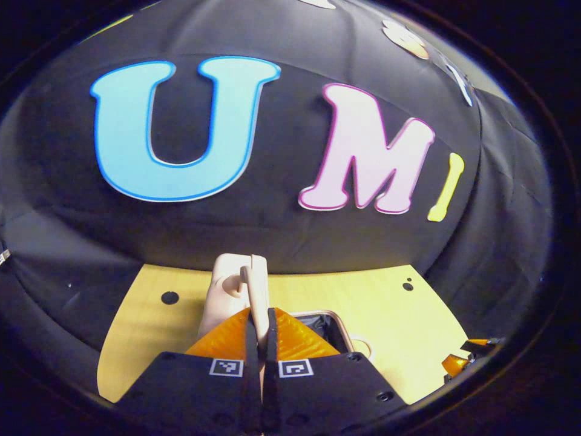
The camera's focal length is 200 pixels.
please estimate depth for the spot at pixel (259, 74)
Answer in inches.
8.8 inches
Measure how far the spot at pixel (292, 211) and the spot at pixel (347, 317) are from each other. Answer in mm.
405 millimetres
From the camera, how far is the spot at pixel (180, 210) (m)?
0.343 metres
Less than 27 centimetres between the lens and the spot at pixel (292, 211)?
No
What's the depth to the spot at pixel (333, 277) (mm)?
674 millimetres
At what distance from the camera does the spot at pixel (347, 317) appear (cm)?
50.3 centimetres
